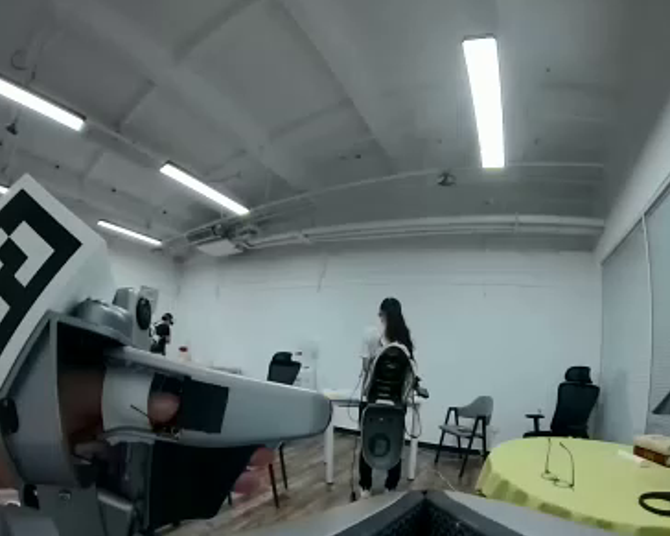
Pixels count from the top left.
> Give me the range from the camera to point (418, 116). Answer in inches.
117.8 inches
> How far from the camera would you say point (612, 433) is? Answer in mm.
1292 millimeters
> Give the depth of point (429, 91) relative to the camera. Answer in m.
2.655 meters
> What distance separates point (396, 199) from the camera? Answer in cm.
396.6 centimeters
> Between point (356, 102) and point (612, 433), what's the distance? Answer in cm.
416.4 centimeters
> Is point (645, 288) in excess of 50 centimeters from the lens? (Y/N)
Y
